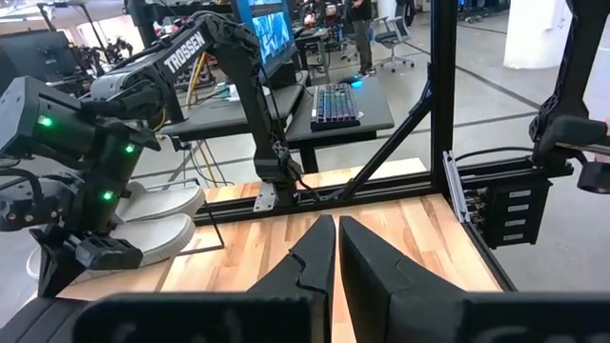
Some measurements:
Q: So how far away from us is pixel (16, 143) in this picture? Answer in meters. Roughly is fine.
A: It's about 0.26 m away.
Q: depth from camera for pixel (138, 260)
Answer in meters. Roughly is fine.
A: Approximately 0.33 m.
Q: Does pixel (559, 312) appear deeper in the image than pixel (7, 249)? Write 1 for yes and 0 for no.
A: 0
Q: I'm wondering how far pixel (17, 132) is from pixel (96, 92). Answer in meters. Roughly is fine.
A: The distance is about 0.11 m.
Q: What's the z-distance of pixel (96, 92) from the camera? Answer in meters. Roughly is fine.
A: Somewhere near 0.35 m.
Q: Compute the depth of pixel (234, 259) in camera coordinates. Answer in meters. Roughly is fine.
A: 0.65 m, roughly.
